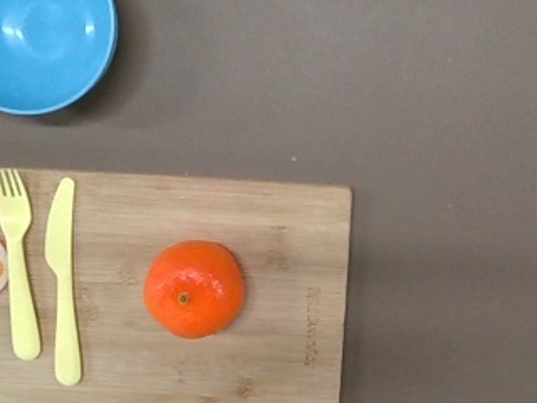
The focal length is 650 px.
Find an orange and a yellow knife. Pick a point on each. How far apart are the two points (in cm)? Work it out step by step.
Orange: at (192, 291), depth ≈ 48.1 cm
Yellow knife: at (57, 227), depth ≈ 52.7 cm
Difference in the image plane ≈ 12.9 cm
Depth difference = 52.7 − 48.1 = 4.6 cm
Straight-line distance = √(difference in the image plane² + depth difference²) = √(12.9² + 4.6²) = 13.7 cm
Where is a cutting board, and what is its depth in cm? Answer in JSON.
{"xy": [252, 390], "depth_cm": 55.4}
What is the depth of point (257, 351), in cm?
54.9
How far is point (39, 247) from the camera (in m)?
0.531
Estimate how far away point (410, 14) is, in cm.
52.0
